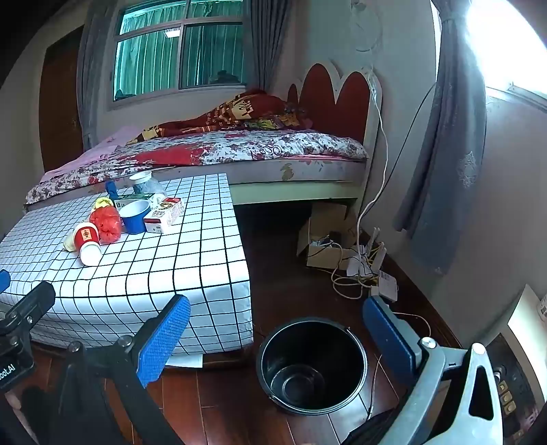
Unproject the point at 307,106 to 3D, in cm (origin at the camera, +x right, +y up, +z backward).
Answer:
(26.3, 105.0, -147.2)

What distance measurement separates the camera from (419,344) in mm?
63

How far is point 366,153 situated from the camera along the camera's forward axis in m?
0.918

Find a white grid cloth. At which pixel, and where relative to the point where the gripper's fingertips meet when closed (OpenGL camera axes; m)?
(178, 260), offset (-0.170, -0.007, -0.207)

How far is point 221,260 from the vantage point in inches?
13.42

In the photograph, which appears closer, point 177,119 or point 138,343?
point 138,343

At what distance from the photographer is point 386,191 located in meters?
0.920

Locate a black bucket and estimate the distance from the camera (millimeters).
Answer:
(311,365), 551 millimeters

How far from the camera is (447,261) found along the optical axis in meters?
0.481

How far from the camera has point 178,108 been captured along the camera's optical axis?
1717 millimetres

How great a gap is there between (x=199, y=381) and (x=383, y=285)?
811 millimetres

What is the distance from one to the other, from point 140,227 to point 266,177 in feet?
1.932

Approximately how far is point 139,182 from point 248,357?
23.03 inches

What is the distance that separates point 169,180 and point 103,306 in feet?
1.999

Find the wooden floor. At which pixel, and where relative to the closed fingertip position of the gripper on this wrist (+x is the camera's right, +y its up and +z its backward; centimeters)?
(291, 274), offset (6.9, -13.9, -81.3)

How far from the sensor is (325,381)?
0.505 meters

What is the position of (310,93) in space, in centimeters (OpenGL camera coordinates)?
(28.1, 113.8, -139.5)

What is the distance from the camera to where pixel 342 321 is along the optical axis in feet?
2.400

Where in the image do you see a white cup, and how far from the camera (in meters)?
(142, 180), 0.494 meters

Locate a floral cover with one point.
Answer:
[222, 151]

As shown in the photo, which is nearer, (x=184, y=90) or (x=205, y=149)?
(x=205, y=149)

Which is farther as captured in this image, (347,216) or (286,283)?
(347,216)

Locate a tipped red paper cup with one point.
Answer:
[87, 241]
